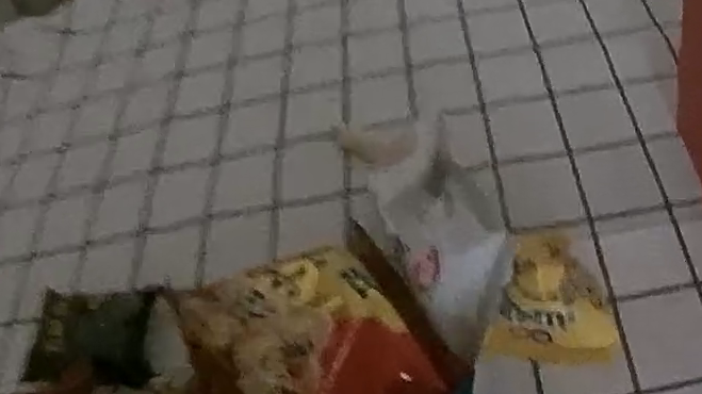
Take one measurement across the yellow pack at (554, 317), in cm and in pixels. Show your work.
Real size ≈ 5.4 cm
Edge pixels: (547, 364), (567, 235)
Size in pixels = √((567 - 547)² + (364 - 235)²) = 131 px
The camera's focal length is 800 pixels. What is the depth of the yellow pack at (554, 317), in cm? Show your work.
Depth = focal length · real size / size in pixels = 800 · 5.4 / 131 = 33.0 cm
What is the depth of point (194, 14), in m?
0.553
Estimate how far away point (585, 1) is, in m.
0.481
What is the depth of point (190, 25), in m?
0.544
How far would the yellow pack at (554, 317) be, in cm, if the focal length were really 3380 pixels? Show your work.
Depth = focal length · real size / size in pixels = 3380 · 5.4 / 131 = 139.3 cm
